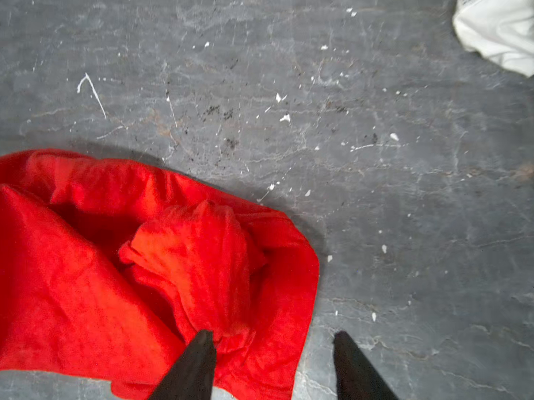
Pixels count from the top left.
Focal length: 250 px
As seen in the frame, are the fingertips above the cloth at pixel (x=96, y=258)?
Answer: No.
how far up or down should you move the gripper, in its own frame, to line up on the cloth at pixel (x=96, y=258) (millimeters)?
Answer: Move 29 millimeters down.
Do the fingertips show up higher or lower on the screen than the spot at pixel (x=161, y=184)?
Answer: The fingertips are lower in the picture.
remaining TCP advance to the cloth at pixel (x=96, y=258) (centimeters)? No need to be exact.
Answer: 8 centimeters more.
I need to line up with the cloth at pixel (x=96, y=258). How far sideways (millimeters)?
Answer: Best guess: 127 millimeters left.
